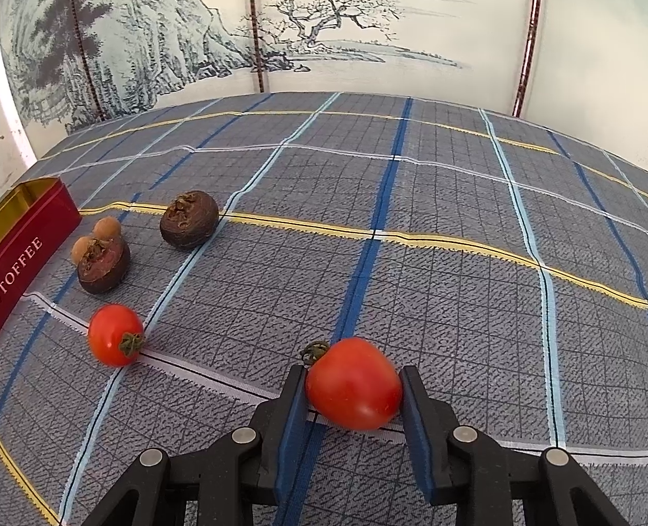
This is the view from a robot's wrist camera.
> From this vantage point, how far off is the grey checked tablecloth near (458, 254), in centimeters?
It's roughly 17.2 cm from the lens.
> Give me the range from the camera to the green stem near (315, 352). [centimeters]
Roughly 11.6 cm.
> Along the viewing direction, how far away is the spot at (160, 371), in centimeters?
Roughly 13.2 cm from the viewpoint.
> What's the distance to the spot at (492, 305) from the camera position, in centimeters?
The spot at (492, 305) sits about 14.5 cm away.
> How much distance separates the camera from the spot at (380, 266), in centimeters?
Looks like 16.9 cm.
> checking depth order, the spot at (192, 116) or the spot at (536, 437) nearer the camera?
The nearer one is the spot at (536, 437).
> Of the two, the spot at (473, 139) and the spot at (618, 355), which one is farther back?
Probably the spot at (473, 139).
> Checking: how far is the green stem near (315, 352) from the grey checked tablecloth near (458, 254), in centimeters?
My estimate is 10.6 cm.
